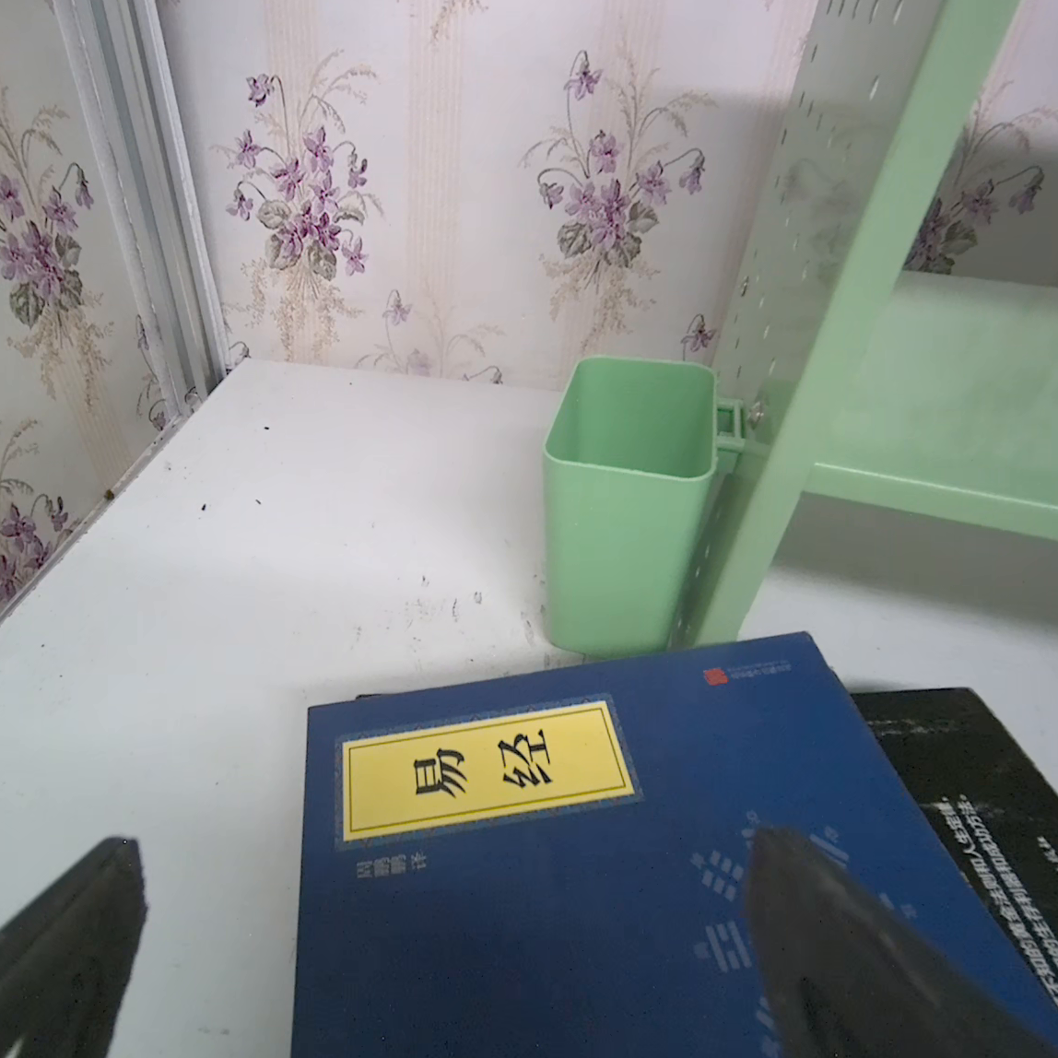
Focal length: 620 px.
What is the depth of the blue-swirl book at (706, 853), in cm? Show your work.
Physical size ≈ 19.0 cm
Edge pixels: (302, 853), (947, 853)
Apparent size = 947 − 302 = 645 px
Depth = focal length × physical size ÷ apparent size = 620 × 19.0 ÷ 645 = 18.3 cm
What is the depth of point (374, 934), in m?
0.178
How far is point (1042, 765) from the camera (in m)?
0.251
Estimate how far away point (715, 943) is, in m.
0.169
